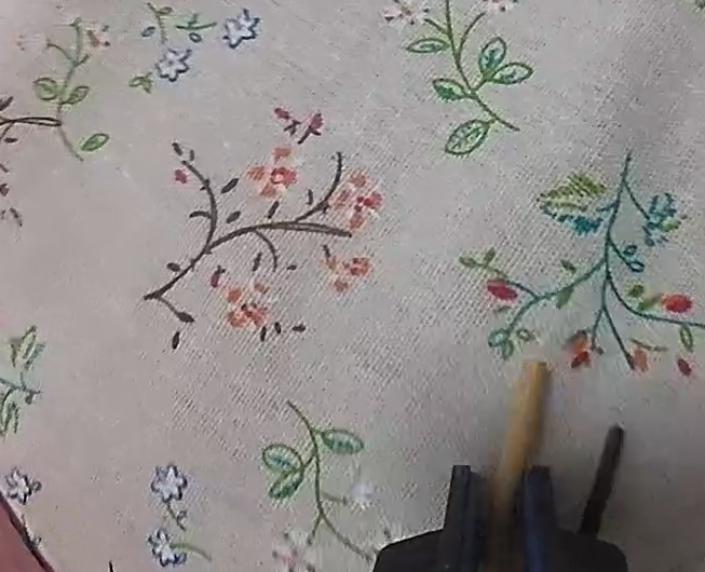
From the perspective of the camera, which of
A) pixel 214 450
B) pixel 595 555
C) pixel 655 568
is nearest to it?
pixel 595 555

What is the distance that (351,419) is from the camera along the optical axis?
13.1 centimetres

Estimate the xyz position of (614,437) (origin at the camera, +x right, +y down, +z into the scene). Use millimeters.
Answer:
(50, 29, 119)

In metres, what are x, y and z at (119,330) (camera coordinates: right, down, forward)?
(-0.054, 0.009, 0.146)

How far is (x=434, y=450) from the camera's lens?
12.6 cm

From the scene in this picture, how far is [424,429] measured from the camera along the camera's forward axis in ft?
0.417

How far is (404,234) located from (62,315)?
0.085 meters

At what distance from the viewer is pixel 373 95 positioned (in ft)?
0.458

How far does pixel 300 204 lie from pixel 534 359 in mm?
58

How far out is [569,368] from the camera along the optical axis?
0.401ft

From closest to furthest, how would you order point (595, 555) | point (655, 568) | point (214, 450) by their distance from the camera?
point (595, 555), point (655, 568), point (214, 450)

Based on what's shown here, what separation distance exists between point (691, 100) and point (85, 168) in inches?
5.49

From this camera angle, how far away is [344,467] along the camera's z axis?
0.130 m

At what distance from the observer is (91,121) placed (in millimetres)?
155

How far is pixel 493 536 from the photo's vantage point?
12.1 centimetres

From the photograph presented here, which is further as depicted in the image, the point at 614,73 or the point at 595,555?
the point at 614,73

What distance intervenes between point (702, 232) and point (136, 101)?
0.433 ft

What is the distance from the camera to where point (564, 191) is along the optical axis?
0.410ft

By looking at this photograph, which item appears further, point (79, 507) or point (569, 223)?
point (79, 507)

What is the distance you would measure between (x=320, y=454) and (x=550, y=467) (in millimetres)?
46

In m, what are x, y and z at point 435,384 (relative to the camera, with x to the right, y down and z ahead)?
(0.016, 0.019, 0.128)

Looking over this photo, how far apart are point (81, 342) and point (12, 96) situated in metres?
0.070

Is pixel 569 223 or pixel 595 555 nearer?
pixel 595 555
